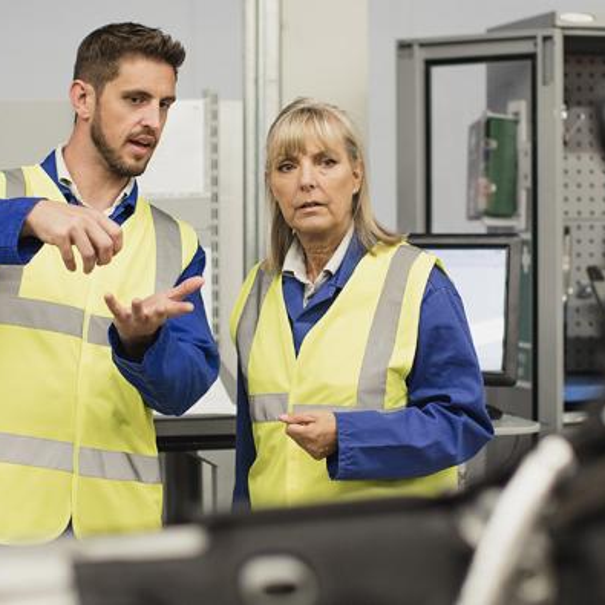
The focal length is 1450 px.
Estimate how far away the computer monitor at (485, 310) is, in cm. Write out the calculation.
Opposite edges: (489, 234), (489, 385)
Real span: about 33.7 cm
Span in pixels = 385 - 234 = 151 px
Depth = focal length * real span / span in pixels = 1450 * 33.7 / 151 = 323.6 cm
